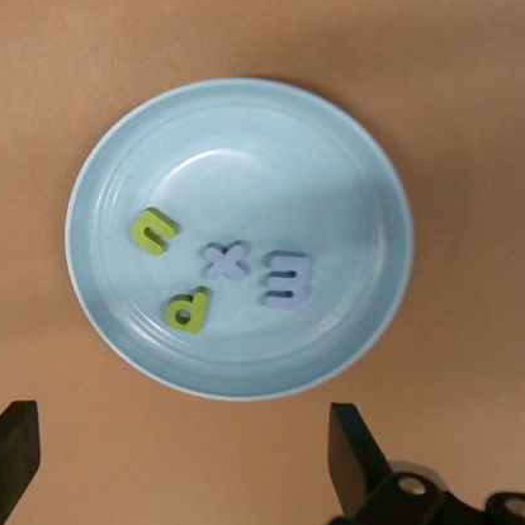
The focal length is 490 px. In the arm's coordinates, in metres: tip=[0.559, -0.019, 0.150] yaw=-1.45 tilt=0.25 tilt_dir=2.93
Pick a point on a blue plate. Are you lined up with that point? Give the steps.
Blue plate: at (268, 202)
Going straight down, the gripper lands at: (217, 268)
Offset right in the image ≈ 0.030 m
Offset up in the image ≈ 0.042 m
Image right, in the arm's axes = (cos(yaw), sin(yaw)) = (cos(-1.45), sin(-1.45)) = (0.121, -0.993)
Image up, in the arm's axes = (-sin(yaw), cos(yaw)) = (0.993, 0.121)
Move = offset right × image right + offset up × image up = 0.030 × (0.121, -0.993) + 0.042 × (0.993, 0.121) = (0.045, -0.025) m
New position = tip + move = (0.559, -0.019) + (0.045, -0.025) = (0.604, -0.044) m
Distance to move = √(0.045² + (-0.025)²) = 0.051 m
Lined up (within 0.02 m)? 0.051 ≥ 0.02, so no
